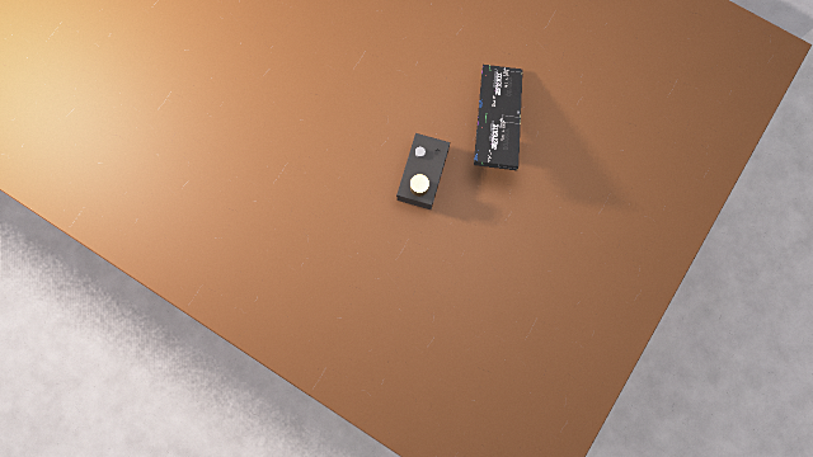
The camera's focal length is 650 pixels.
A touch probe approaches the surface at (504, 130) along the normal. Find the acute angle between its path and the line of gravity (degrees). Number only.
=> 20
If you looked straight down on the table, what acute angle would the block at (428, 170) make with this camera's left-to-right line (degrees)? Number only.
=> 74
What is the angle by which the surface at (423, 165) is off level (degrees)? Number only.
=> 0
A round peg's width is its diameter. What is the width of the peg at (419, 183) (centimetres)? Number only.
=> 3
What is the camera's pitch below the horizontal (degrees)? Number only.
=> 78
